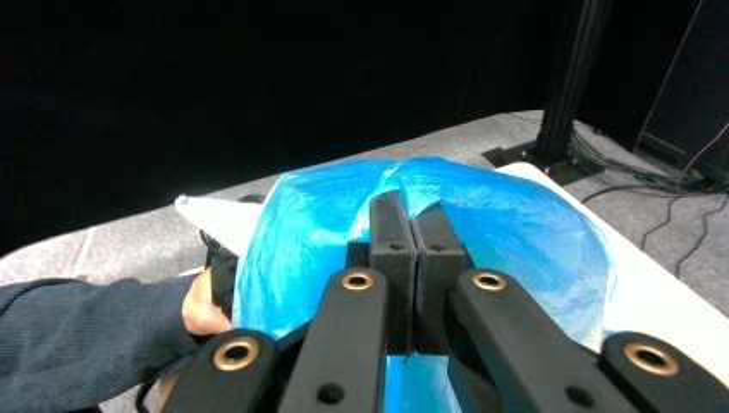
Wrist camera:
**Question:** Which object, the spot at 202,45 or the spot at 124,207, has more distance to the camera?
**Answer:** the spot at 124,207

**Question:** Length of the straight line joining the spot at 265,76 and the spot at 186,169? Report lengths in metres.
**Answer:** 0.47 meters

**Question:** Give me the depth of the spot at 556,112. Report lengths in metres.
**Answer:** 1.39 meters

**Question:** So how far away from us is the spot at 279,145 in this picture? Report lengths in metres.
**Answer:** 1.43 meters

**Question:** which is nearer, the spot at 239,162 or the spot at 265,76
**Answer:** the spot at 265,76

